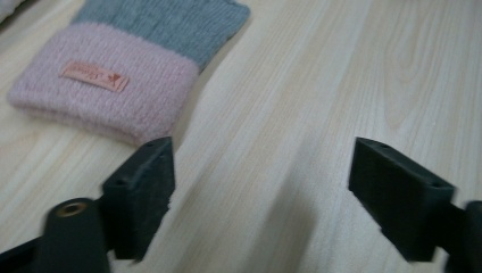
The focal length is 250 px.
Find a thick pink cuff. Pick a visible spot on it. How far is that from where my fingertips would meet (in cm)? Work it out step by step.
Where the fingertips would meet: at (262, 153), depth: about 11.4 cm
Thick pink cuff: at (131, 110), depth: about 12.2 cm
Ahead = object depth - fingertip depth = 12.2 - 11.4 = 0.8 cm
Right of the fingertips: about -6.4 cm
Down from the fingertips: about -2.0 cm
Total distance = sqrt(ahead^2 + right^2 + down^2) = sqrt(0.8^2 + (-6.4)^2 + (-2.0)^2) = 6.8 cm
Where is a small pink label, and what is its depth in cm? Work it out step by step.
Pixel: (85, 72)
Opposite edges: (65, 66), (125, 84)
Size in pixels = sqrt((125 - 65)^2 + (84 - 66)^2) = 63 px
Physical size: about 3.2 cm
Depth = focal length * physical size / size in pixels = 250 * 3.2 / 63 = 12.7 cm
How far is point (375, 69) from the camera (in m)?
0.162
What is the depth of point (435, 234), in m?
0.063
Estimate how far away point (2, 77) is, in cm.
14.5
